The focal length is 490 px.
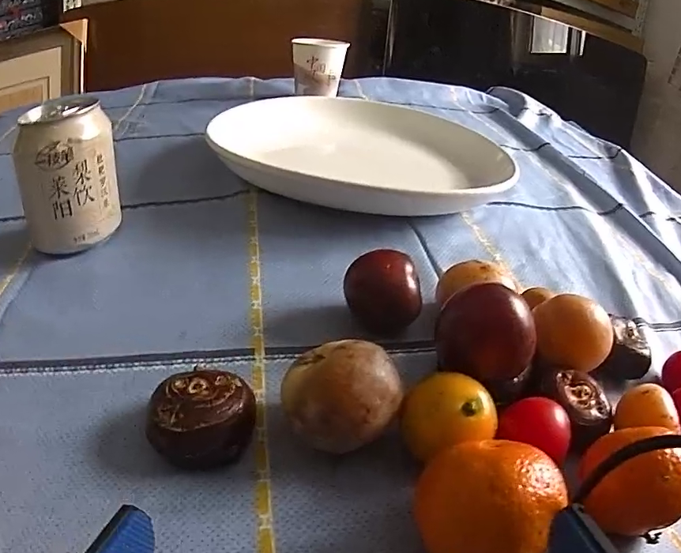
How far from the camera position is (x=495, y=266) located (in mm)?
240

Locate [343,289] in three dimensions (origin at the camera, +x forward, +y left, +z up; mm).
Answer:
(242, -1, -6)

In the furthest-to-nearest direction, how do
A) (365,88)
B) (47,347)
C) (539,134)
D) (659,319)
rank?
(365,88)
(539,134)
(659,319)
(47,347)

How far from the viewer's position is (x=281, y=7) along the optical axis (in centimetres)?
126.6

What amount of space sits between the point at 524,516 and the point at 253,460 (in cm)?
9.9

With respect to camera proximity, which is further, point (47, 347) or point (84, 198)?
point (84, 198)

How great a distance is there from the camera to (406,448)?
0.176 metres

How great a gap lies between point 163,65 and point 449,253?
1.274m

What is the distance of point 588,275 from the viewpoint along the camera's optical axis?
1.059ft

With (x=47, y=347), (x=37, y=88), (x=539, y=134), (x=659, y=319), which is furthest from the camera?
(x=37, y=88)

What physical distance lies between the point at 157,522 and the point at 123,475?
0.025 metres

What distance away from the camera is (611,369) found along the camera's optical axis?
8.90 inches

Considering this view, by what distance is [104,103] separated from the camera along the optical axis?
1.974 feet

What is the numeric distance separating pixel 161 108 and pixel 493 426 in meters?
0.569

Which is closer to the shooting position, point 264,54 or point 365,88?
point 365,88

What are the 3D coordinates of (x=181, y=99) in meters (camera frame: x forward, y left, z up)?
(0.611, 0.213, 0.250)

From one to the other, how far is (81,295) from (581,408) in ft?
0.850

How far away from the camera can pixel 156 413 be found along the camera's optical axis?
0.529 ft

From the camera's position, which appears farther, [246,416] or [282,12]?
[282,12]

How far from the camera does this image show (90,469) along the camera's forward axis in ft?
0.508

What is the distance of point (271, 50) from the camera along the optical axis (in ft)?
4.331

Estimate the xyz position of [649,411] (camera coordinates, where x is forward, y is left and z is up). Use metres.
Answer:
(0.165, -0.128, -0.050)

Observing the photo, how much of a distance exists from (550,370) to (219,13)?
4.565ft
